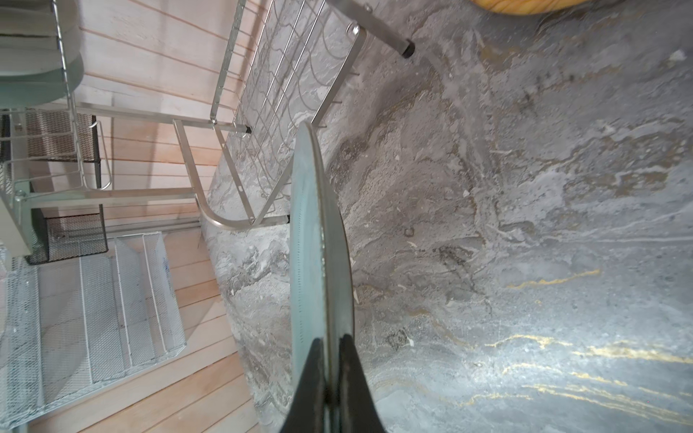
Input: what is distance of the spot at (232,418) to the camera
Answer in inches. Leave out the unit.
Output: 28.9
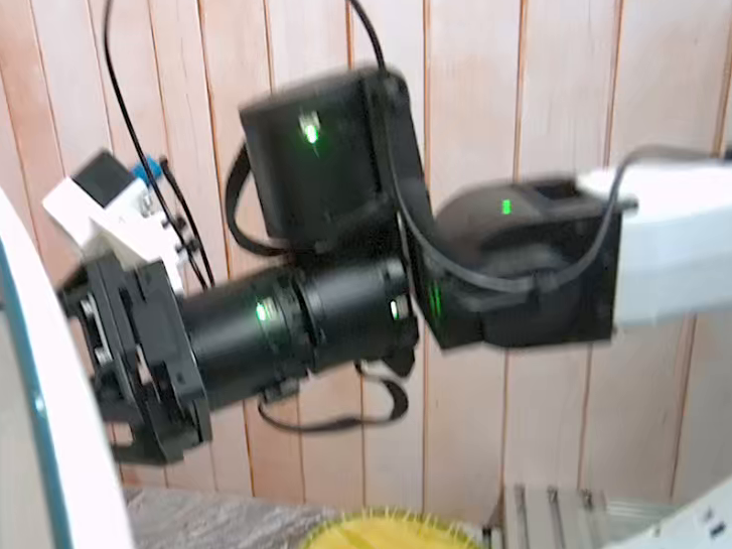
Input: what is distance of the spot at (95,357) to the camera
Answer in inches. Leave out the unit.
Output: 10.4
